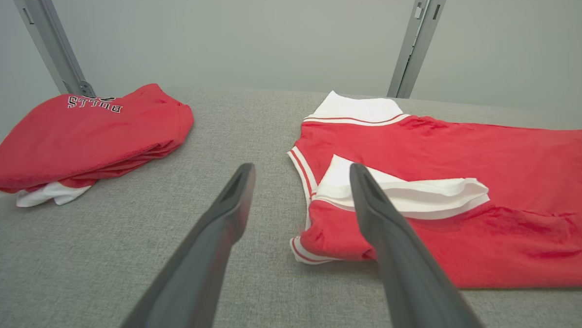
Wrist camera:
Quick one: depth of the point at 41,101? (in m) 0.574 metres
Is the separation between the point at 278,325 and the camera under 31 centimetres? Yep
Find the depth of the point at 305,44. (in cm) 65.2 centimetres
